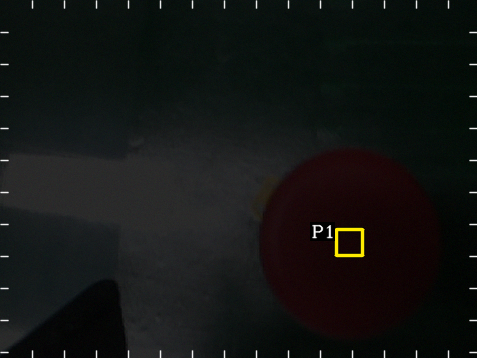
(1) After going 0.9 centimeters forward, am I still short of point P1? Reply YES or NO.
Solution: YES
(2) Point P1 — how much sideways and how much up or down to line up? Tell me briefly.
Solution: Slide 0.7 centimeters to the right and 0.5 centimeters up.
